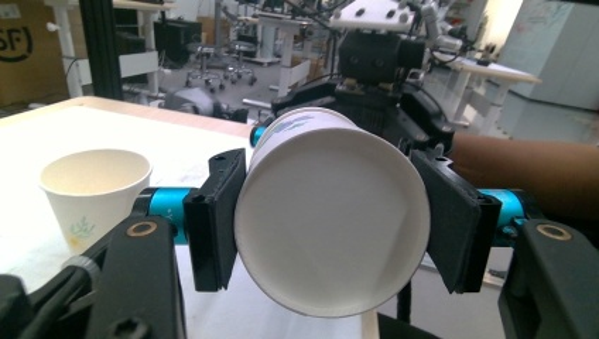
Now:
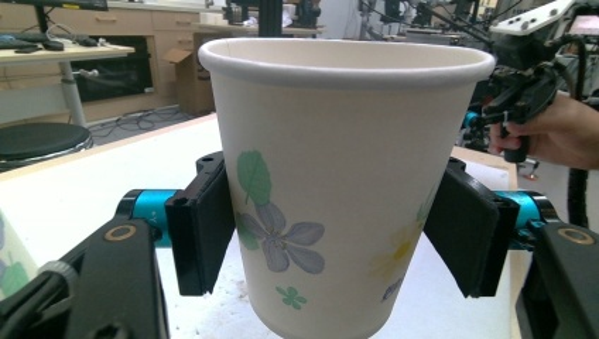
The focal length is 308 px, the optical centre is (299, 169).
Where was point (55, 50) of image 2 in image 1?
out of view
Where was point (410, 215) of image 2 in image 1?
moved
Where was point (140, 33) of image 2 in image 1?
out of view
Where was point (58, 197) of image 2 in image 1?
out of view
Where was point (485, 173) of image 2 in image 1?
hidden
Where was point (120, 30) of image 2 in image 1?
out of view
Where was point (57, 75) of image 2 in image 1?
out of view
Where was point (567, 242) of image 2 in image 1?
on the gripper
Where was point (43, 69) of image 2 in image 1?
out of view
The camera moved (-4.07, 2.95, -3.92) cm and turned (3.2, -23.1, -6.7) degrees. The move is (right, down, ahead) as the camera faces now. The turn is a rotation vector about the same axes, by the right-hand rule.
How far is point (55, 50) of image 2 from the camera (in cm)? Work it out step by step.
Match in image 1: out of view, so can't triangulate
Estimated depth ≈ 125.0 cm
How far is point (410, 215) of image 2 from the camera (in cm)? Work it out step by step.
Match in image 1: it moved, so can't triangulate
Estimated depth ≈ 7.4 cm
